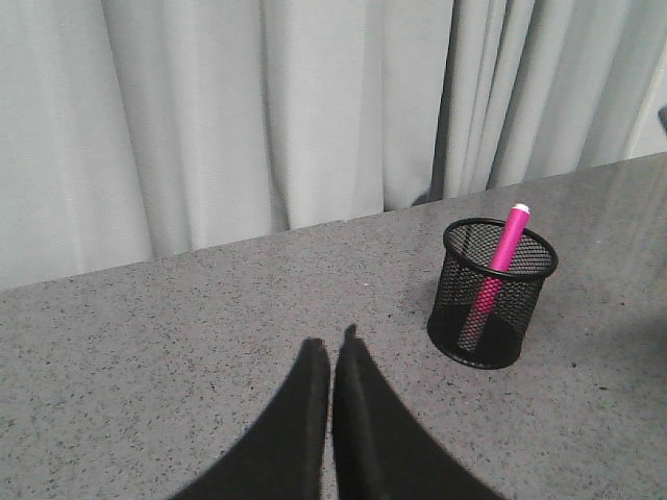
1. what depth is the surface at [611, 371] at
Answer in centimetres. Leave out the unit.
43.1
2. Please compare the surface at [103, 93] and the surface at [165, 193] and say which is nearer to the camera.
surface at [103, 93]
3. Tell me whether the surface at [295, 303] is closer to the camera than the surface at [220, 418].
no
